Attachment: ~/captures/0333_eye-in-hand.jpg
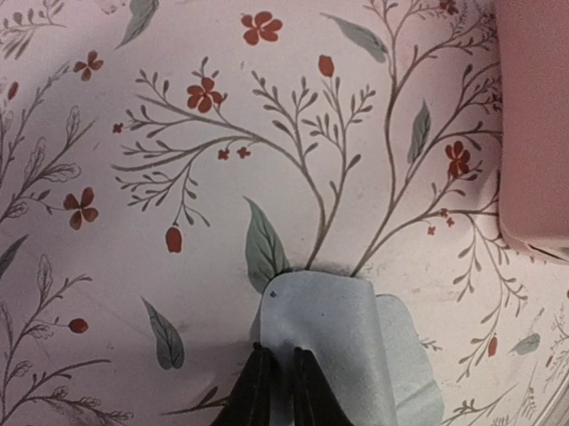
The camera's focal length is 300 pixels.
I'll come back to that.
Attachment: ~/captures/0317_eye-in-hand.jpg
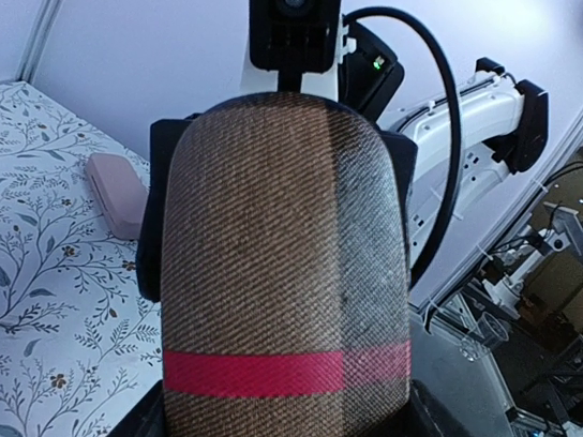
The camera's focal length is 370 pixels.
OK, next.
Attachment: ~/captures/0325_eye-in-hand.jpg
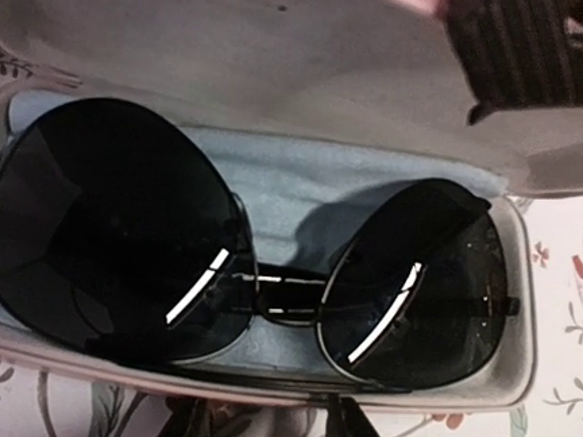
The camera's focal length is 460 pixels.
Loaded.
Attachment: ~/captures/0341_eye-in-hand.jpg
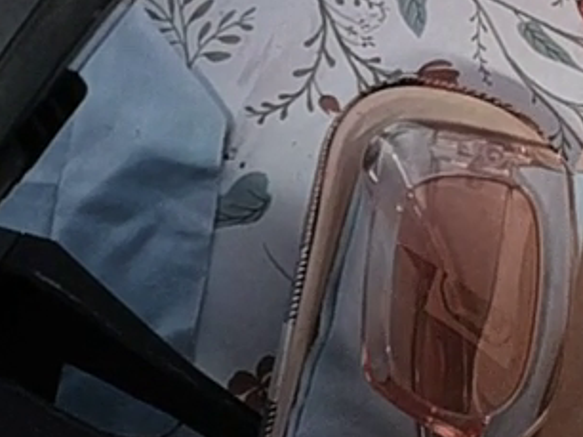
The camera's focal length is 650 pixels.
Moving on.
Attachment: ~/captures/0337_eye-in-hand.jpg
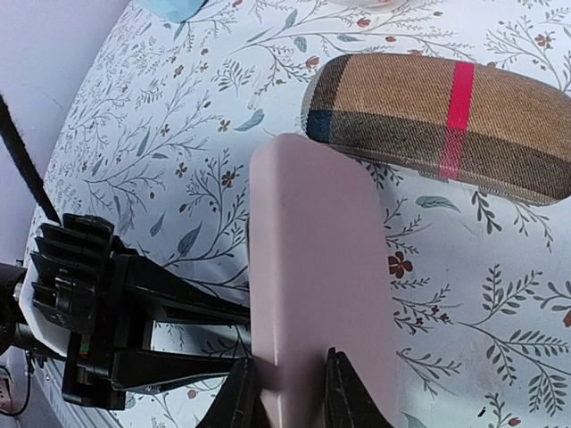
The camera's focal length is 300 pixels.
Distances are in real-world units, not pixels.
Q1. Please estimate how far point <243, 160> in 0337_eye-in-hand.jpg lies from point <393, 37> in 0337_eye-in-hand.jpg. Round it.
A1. 14 centimeters.

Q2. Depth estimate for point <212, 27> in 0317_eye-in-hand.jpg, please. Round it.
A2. 57 centimeters.

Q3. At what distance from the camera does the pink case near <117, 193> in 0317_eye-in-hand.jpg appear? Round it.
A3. 45 centimeters.

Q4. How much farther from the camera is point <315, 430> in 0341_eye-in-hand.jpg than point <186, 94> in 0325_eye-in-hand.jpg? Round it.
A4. 3 centimeters.

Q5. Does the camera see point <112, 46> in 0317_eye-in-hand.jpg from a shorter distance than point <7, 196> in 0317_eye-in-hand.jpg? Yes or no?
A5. No.

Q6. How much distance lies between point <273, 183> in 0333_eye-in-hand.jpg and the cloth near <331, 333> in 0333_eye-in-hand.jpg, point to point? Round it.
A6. 5 centimeters.

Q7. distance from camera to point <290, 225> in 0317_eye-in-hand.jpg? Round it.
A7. 8 centimeters.

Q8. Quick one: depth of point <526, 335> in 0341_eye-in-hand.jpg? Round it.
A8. 12 centimeters.

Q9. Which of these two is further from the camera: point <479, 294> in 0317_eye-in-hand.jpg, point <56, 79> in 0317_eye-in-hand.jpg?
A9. Point <479, 294> in 0317_eye-in-hand.jpg.

